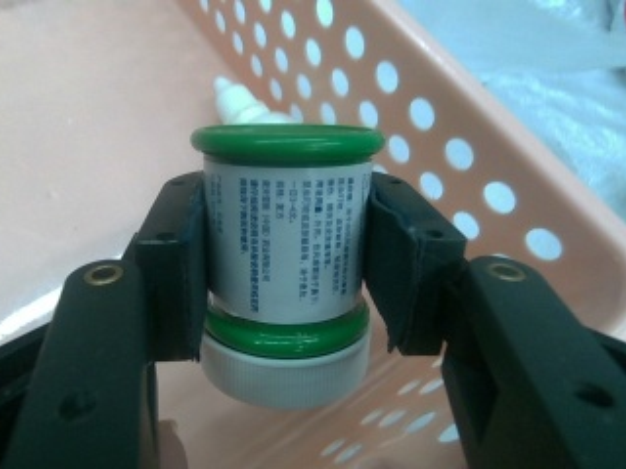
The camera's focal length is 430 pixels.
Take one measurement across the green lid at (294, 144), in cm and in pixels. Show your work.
Physical span ≈ 3.9 cm
Edges: (194, 144), (382, 144)
Apparent span = 382 − 194 = 188 px
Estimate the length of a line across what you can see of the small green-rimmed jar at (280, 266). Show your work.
Physical span ≈ 3.4 cm
Edges: (210, 266), (360, 266)
Apparent span = 360 − 210 = 150 px
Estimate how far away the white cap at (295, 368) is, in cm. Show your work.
Physical span ≈ 3.7 cm
Edges: (206, 372), (366, 366)
Apparent span = √((366 − 206)² + (372 − 366)²) = 160 px
Depth = focal length × physical span ÷ apparent span = 430 × 3.7 ÷ 160 = 9.9 cm
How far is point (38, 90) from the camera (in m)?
0.192
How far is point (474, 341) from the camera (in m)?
0.071
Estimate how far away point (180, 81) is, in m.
0.199
